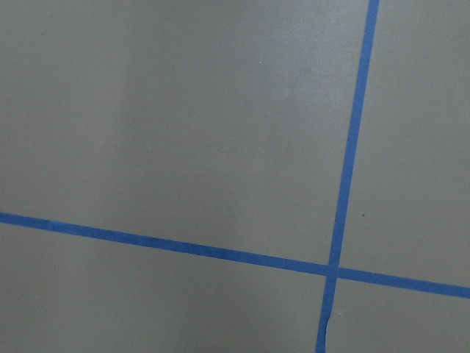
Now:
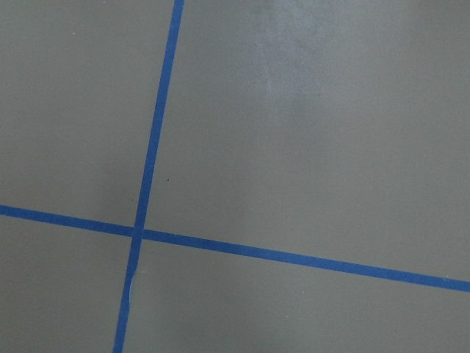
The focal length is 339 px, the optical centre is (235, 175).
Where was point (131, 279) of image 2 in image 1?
[327, 322]
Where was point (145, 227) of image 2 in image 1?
[340, 265]
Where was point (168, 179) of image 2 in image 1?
[363, 215]
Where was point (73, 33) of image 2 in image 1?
[259, 61]
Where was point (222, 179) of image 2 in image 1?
[421, 214]
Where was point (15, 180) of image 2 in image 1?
[200, 214]
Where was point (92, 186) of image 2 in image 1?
[283, 221]
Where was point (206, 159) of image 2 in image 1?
[403, 194]
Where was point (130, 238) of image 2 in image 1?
[324, 277]
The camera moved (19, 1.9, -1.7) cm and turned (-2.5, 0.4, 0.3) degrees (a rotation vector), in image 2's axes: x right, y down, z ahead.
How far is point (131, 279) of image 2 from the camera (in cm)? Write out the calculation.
Match in image 1: (327, 322)
Lens distortion: small
With the camera's turn undone = (327, 322) rotated by (2.5, -0.4, -0.3) degrees = (324, 304)
Disparity in x = 324 - 131 = 193 px
Pixels from centre = 324 - 235 = 89 px
Depth = (focal length * move right - pixels from centre * move ahead) / disparity = (339 * 19 - 89 * (-1.7)) / 193 = (6441 - (-151.3)) / 193 = 6592.3 / 193 = 34.2 cm
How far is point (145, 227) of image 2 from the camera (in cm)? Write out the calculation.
Match in image 1: (340, 265)
Lens distortion: small
With the camera's turn undone = (340, 265) rotated by (2.5, -0.4, -0.3) degrees = (337, 249)
Disparity in x = 337 - 145 = 192 px
Pixels from centre = 337 - 235 = 102 px
Depth = (focal length * move right - pixels from centre * move ahead) / disparity = (339 * 19 - 102 * (-1.7)) / 192 = (6441 - (-173.4)) / 192 = 6614.4 / 192 = 34.4 cm
